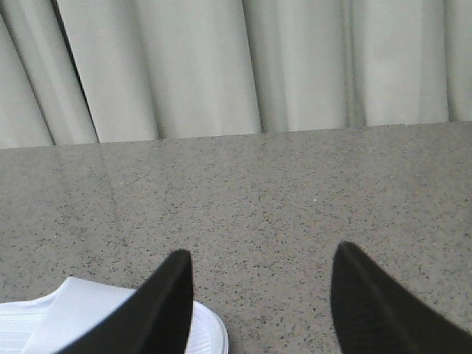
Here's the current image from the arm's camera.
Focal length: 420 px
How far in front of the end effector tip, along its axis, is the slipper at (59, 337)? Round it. ~12 cm
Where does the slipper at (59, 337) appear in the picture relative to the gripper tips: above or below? below
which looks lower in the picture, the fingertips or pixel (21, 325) pixel (21, 325)
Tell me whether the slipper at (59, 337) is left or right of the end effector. left
